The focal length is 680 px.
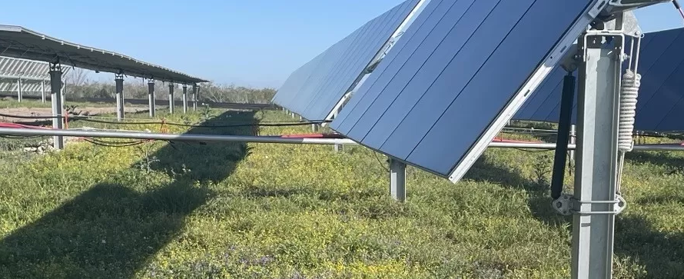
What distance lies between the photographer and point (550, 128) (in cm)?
3125

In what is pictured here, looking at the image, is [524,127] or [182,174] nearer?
[182,174]

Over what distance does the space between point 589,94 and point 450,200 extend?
8.08 metres

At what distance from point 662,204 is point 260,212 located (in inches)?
285

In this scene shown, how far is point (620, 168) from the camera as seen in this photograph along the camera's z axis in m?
4.73

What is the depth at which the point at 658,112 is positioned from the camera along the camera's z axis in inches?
645

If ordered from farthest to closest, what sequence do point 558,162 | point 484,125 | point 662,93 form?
1. point 662,93
2. point 558,162
3. point 484,125

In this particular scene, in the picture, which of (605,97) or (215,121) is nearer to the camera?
(605,97)

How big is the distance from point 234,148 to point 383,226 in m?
12.9

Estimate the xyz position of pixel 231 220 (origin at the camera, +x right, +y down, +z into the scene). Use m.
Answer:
(-1.61, 1.20, 10.75)

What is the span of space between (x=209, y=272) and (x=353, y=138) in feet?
7.42

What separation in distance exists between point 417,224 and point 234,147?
13.4m

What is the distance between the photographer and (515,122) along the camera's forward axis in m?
31.9

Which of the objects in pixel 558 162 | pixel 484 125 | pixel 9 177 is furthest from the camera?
pixel 9 177

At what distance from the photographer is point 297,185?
13996 millimetres

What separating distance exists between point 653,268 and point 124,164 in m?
12.5

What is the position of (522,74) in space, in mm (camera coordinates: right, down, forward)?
(1093, -390, 3976)

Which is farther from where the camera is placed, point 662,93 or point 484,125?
point 662,93

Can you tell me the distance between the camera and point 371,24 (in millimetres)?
24234

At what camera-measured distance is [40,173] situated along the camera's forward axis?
15.1 metres

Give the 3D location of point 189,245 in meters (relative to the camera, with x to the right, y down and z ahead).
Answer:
(-1.97, 1.38, 9.50)

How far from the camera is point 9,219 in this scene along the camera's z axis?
1127cm

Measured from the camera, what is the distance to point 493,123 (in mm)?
3837
